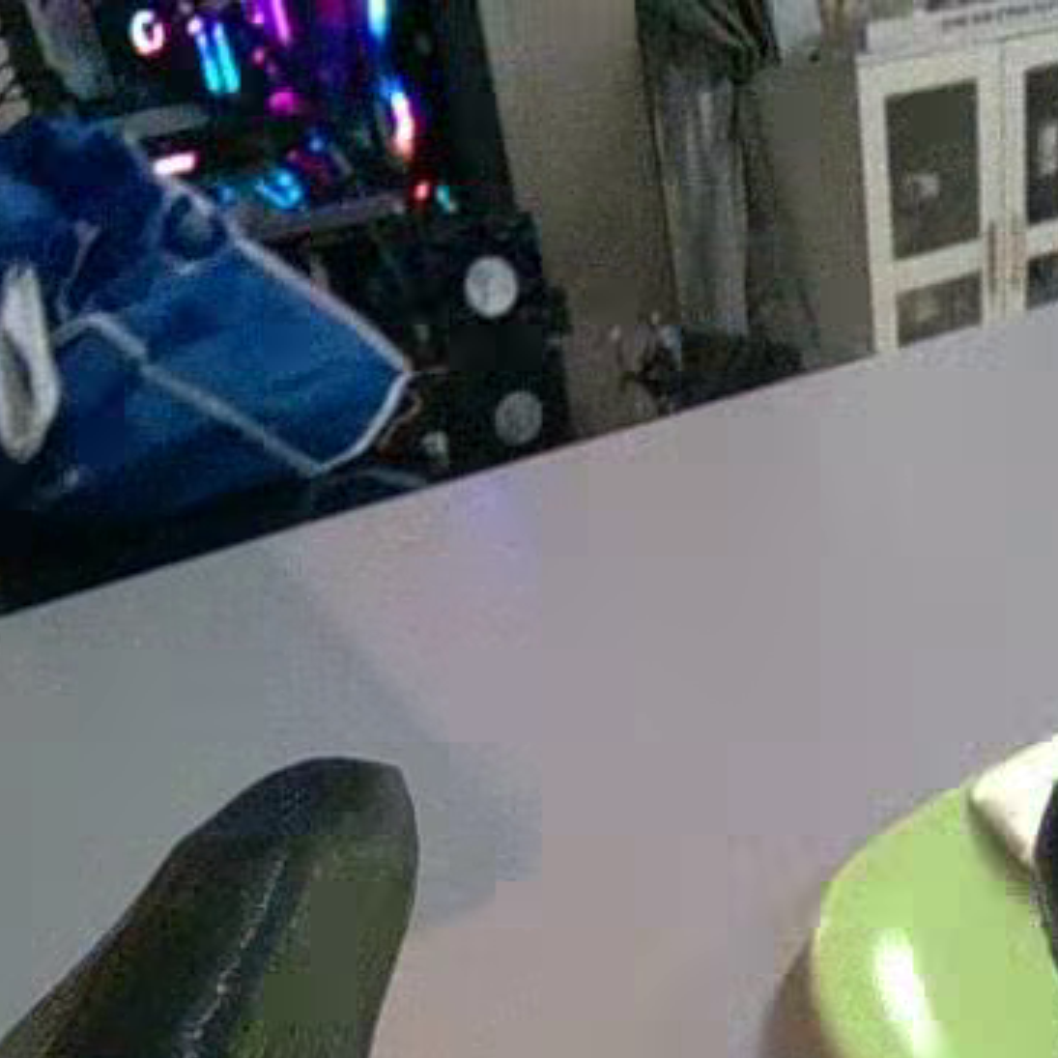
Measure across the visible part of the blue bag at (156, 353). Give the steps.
Actual span ≈ 21.1 cm
Opposite edges: (156, 175), (156, 520)
Span in the image = 520 − 175 = 345 px
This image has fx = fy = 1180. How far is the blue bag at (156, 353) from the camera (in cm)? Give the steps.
Depth = focal length × actual span / span in the image = 1180 × 21.1 / 345 = 72.2 cm
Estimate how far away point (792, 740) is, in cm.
35.7
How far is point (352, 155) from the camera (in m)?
1.178
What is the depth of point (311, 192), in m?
1.131
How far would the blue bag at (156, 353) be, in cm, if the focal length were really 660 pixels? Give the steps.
Depth = focal length × actual span / span in the image = 660 × 21.1 / 345 = 40.4 cm
